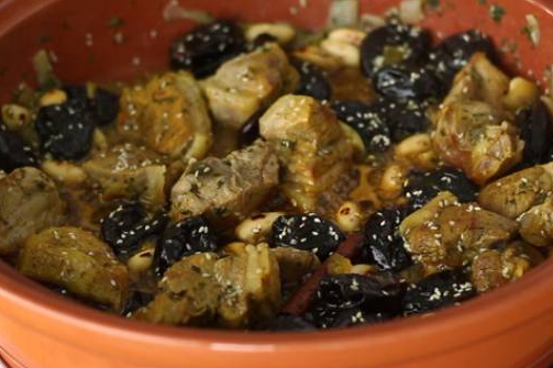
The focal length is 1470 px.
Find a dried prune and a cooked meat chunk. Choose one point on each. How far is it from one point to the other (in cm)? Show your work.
Dried prune: pixel (355, 300), depth ≈ 60.0 cm
Cooked meat chunk: pixel (218, 289), depth ≈ 59.7 cm
Difference in the image plane ≈ 5.6 cm
Depth difference = 60.0 - 59.7 = 0.3 cm
Distance = √(difference in the image plane² + depth difference²) = √(5.6² + 0.3²) = 5.6 cm
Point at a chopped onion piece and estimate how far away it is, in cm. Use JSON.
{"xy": [185, 13], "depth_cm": 77.3}
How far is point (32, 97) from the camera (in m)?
0.74
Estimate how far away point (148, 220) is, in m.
0.66
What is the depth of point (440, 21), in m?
0.76
